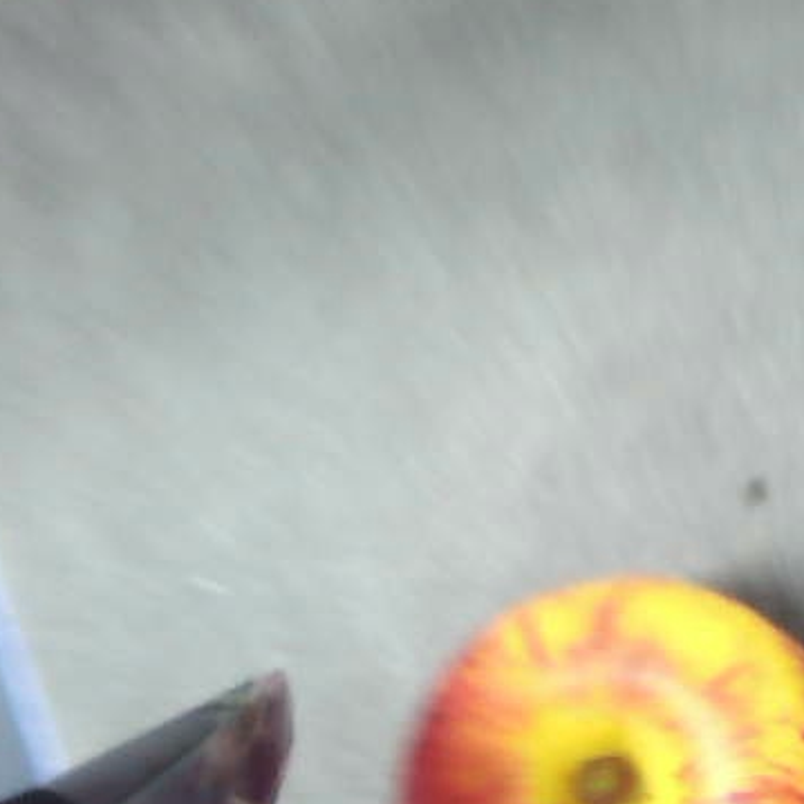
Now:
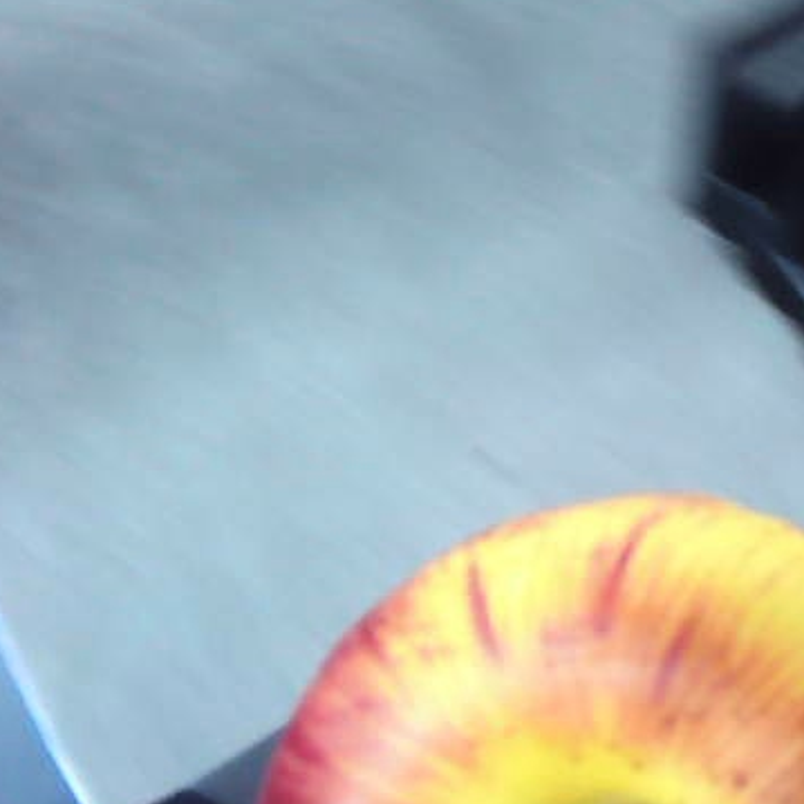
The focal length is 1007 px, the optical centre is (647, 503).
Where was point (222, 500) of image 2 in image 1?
[342, 497]
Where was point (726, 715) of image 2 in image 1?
moved
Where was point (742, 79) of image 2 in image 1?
out of view
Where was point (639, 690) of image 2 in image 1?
moved
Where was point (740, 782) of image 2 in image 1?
moved
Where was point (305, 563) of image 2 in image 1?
[456, 606]
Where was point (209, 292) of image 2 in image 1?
[342, 176]
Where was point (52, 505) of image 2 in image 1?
[101, 480]
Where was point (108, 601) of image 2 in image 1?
[170, 634]
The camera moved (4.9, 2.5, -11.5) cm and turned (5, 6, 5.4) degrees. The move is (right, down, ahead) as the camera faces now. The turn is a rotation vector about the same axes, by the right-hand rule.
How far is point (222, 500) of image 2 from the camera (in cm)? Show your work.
In image 1: (342, 497)
Lens distortion: small
With the camera's turn undone = (342, 497) rotated by (-5, -6, -5.4) degrees = (226, 622)
Disparity in y = 622 - 500 = 122 px
Pixels from centre = 622 - 503 = 119 px
Depth = (focal length * move down - pixels from centre * move ahead) / disparity = (1007 * 2.5 - 119 * (-11.5)) / 122 = (2517.5 - (-1368.5)) / 122 = 3886 / 122 = 31.9 cm
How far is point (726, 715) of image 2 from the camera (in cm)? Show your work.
In image 1: it moved, so can't triangulate
Estimated depth ≈ 8.4 cm
